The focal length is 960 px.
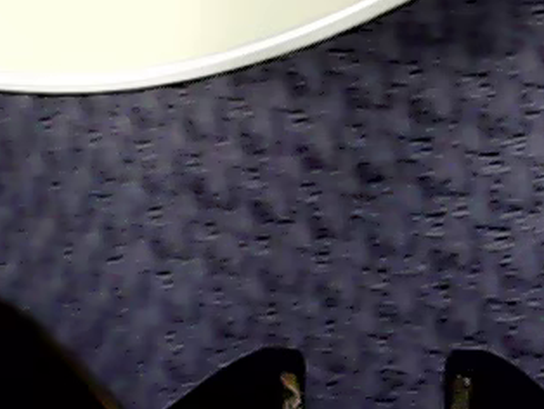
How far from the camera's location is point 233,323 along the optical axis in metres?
0.165

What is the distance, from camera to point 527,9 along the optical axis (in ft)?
0.419

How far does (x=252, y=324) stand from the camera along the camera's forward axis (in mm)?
163

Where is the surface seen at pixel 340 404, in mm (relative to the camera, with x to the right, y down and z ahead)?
(12, 34, 161)

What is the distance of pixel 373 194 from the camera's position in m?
0.147

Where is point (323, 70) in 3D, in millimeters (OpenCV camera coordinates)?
(8, -20, 144)

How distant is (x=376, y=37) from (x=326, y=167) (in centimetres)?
2.2

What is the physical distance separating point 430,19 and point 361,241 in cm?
3.7

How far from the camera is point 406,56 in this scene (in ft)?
0.454

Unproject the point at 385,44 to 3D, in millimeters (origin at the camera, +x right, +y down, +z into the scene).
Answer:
(17, -24, 139)

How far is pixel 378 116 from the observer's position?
0.469 ft

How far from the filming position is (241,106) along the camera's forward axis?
0.152m

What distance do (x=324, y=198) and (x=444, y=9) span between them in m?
0.036

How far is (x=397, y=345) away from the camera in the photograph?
0.153 metres

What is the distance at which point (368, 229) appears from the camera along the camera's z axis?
0.489ft
